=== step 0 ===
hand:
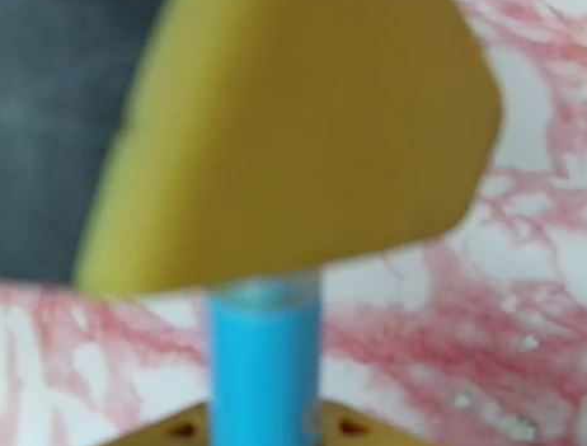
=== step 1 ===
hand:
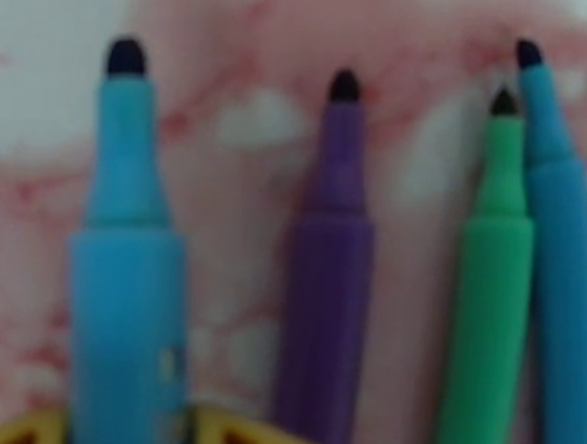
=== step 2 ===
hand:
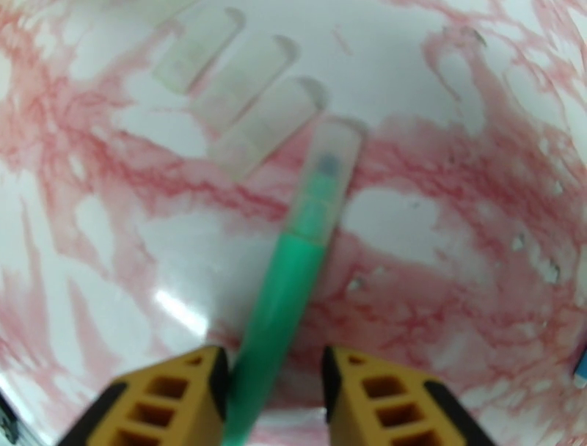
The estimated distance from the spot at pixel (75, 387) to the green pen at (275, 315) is 12.3 centimetres.
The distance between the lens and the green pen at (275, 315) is 8.6 centimetres.
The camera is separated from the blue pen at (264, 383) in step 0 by 5.9 centimetres.
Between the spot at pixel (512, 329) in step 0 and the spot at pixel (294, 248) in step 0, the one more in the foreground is the spot at pixel (294, 248) in step 0.
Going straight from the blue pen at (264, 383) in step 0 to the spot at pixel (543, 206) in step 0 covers 20.4 centimetres.
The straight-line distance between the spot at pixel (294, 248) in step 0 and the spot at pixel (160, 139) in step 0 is 1.2 centimetres.
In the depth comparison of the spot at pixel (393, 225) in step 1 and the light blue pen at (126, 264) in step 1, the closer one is the light blue pen at (126, 264) in step 1.
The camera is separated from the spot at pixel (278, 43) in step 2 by 10.2 centimetres.
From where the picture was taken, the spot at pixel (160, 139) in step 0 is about 2.8 centimetres away.
